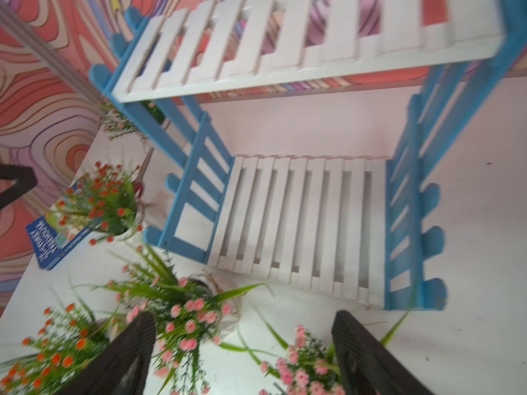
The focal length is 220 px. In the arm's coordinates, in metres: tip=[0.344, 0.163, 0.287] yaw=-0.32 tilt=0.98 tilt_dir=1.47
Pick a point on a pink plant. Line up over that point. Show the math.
Pink plant: at (189, 329)
Where the gripper would land: (304, 323)
Error right in the image ≈ -0.018 m
Error up in the image ≈ -0.003 m
Image right, in the arm's axes = (cos(yaw), sin(yaw)) = (cos(-0.32), sin(-0.32)) = (0.949, -0.315)
Image up, in the arm's axes = (-sin(yaw), cos(yaw)) = (0.315, 0.949)
Move = error right · image right + error up · image up = -0.018 · (0.949, -0.315) + (-0.003) · (0.315, 0.949) = (-0.018, 0.003) m
New position = tip + move = (0.344, 0.163) + (-0.018, 0.003) = (0.326, 0.166) m
Distance to move = √((-0.018)² + 0.003²) = 0.018 m
Already lined up (within 0.02 m)? 0.018 < 0.02, so yes
